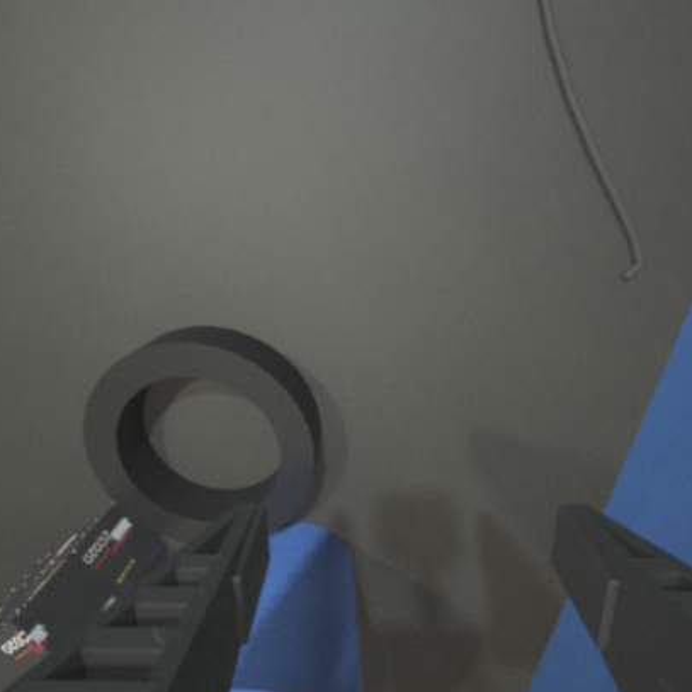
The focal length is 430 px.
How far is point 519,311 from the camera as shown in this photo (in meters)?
0.188

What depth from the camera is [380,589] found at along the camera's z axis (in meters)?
0.247

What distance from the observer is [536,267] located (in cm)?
18.1

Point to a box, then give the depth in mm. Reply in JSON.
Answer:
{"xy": [41, 614], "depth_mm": 181}

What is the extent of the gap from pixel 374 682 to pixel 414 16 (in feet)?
1.155

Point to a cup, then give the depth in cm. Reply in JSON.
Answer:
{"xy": [303, 672], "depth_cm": 15.6}

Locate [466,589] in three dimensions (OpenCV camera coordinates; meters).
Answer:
(0.068, 0.136, 0.242)

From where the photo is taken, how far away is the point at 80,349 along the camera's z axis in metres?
0.212

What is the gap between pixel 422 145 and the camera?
16.9cm

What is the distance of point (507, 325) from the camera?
0.190 m

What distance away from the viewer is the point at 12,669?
0.180 meters

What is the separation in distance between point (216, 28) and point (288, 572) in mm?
228

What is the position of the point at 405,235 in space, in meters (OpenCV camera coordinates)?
(0.026, -0.047, 0.181)

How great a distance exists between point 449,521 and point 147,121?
0.770 feet

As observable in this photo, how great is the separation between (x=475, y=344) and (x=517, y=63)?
0.365ft

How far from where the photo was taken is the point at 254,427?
0.717ft
